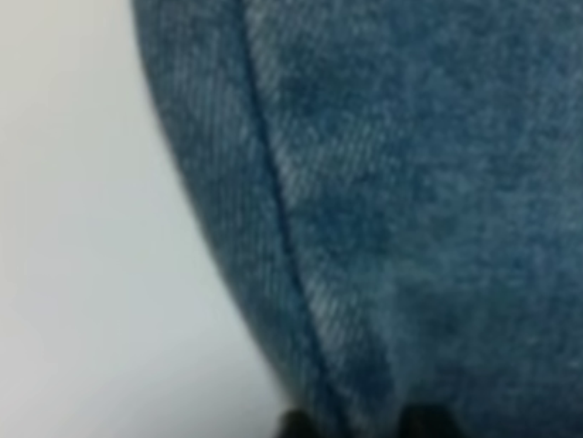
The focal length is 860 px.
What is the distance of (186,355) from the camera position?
118 millimetres

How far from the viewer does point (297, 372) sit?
0.113 meters

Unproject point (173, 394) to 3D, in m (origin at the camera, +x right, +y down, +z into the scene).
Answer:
(-0.016, 0.024, 0.120)

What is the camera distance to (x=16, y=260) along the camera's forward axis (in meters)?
0.114

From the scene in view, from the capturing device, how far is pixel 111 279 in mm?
115

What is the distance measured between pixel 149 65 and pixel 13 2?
1.7 cm

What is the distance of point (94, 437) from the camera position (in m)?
0.122

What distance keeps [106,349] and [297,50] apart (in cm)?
4.8

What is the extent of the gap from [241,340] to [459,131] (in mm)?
40

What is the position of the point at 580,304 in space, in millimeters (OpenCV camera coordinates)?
(38, 11, 112)

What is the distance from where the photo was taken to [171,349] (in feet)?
0.386

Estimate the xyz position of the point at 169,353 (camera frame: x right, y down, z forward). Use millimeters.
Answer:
(-17, 18, 118)

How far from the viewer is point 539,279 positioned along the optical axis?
112 mm

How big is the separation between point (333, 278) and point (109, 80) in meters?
0.037

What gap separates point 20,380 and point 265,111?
0.165 ft

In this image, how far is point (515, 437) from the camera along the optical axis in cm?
11.5

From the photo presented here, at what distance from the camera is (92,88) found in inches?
4.25

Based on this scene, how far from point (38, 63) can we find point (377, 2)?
1.63 inches
